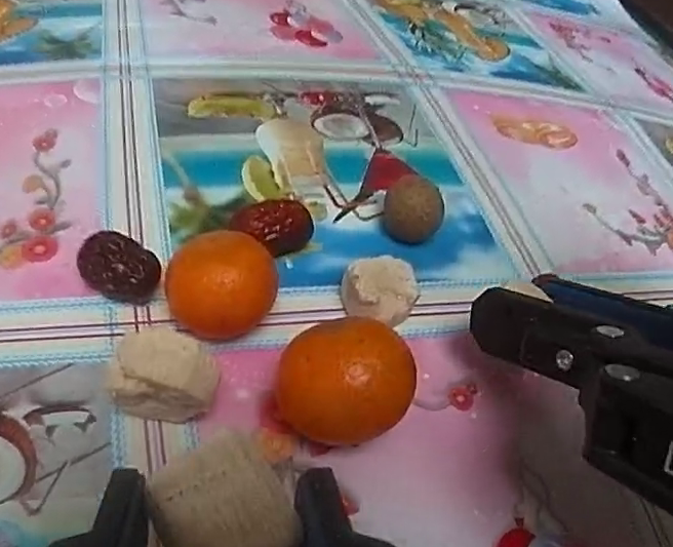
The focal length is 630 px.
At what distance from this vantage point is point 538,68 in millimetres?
375

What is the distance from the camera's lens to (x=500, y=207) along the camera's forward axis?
0.837ft

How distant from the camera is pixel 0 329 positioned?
16.1cm

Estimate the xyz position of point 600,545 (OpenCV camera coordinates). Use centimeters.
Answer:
(7.9, 7.5, 15.9)

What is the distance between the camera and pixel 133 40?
0.29m

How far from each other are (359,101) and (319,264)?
110 millimetres

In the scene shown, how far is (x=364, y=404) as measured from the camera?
0.479 ft

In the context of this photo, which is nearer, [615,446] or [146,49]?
[615,446]

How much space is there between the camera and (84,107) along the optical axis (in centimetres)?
24.0

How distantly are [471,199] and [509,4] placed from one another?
0.29 meters

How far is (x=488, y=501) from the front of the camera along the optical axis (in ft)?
0.53

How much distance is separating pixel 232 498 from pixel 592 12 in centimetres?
55.9

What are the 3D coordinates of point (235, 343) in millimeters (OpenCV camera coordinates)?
(-29, 20, 178)

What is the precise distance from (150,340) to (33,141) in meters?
0.12

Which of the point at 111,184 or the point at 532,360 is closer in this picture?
the point at 532,360

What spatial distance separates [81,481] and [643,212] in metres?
0.28

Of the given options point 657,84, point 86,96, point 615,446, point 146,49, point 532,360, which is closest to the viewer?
point 615,446

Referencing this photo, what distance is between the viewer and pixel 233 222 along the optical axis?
0.643ft

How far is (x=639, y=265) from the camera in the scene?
25.7 centimetres

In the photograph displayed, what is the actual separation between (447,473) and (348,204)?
107 mm

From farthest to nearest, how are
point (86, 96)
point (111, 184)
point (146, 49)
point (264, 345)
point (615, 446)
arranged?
point (146, 49) > point (86, 96) > point (111, 184) > point (264, 345) > point (615, 446)

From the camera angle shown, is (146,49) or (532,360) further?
(146,49)

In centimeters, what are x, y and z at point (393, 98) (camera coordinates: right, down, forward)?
(2.9, -8.4, 29.4)
